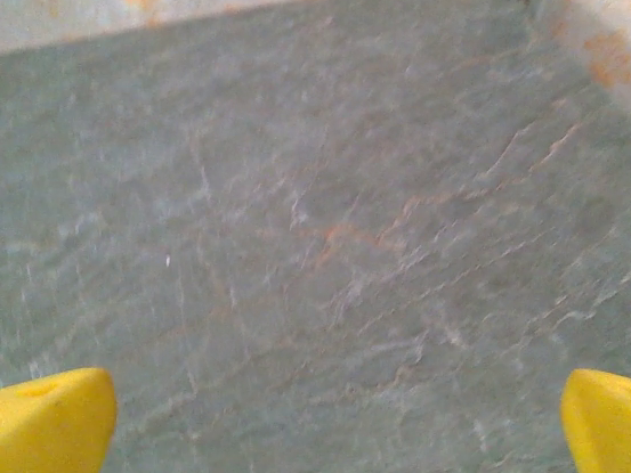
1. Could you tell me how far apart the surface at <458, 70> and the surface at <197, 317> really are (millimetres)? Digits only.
246
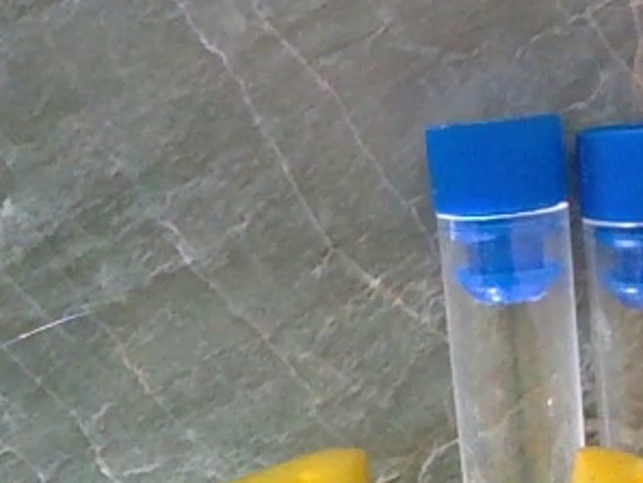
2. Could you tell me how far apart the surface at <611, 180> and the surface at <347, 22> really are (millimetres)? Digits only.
38
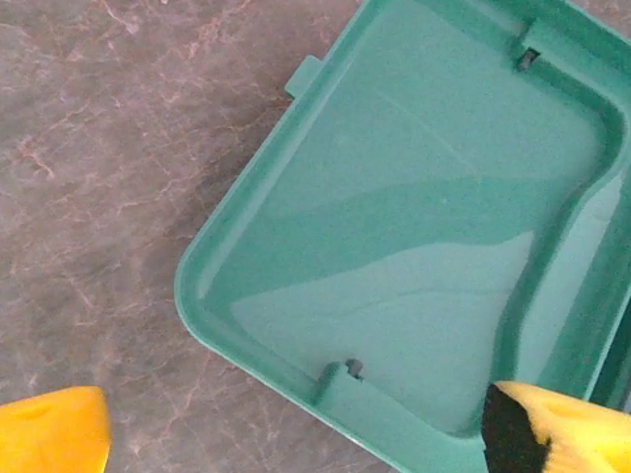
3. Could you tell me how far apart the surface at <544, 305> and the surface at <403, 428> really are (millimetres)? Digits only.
85
